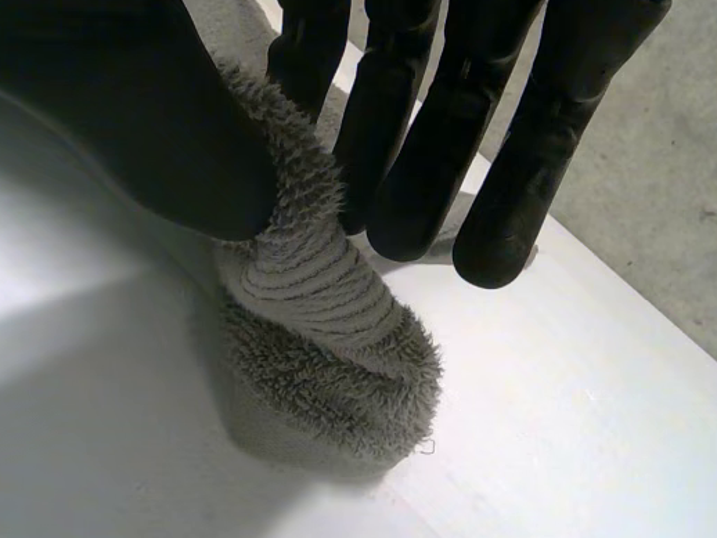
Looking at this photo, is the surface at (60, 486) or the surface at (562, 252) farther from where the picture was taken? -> The surface at (562, 252)
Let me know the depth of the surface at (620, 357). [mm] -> 419 millimeters
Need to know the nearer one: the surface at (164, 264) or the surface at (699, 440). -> The surface at (164, 264)
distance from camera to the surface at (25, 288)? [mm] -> 144 millimeters
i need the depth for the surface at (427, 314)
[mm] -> 279 millimeters
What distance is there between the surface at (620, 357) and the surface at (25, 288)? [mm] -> 402 millimeters
